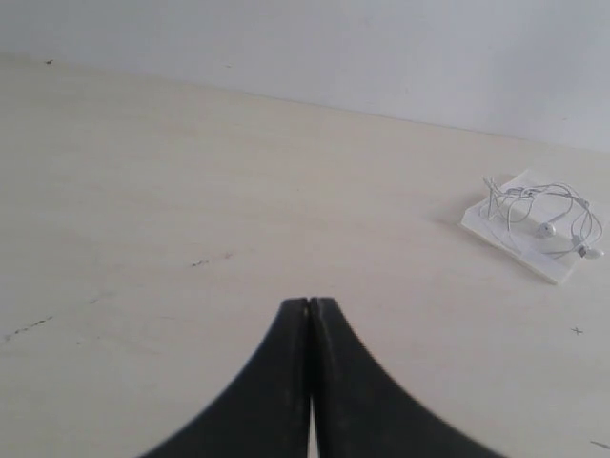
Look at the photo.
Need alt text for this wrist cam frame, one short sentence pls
White wired earbuds rest on a flat white square on a pale, scuffed tabletop, with a dark gripper at the bottom edge.

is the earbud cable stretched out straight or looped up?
It's loosely looped up in a small bundle.

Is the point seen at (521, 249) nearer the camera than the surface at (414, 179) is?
Yes

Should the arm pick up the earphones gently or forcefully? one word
Gently

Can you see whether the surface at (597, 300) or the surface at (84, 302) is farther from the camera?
surface at (597, 300)

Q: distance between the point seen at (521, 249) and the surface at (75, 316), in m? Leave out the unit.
0.408

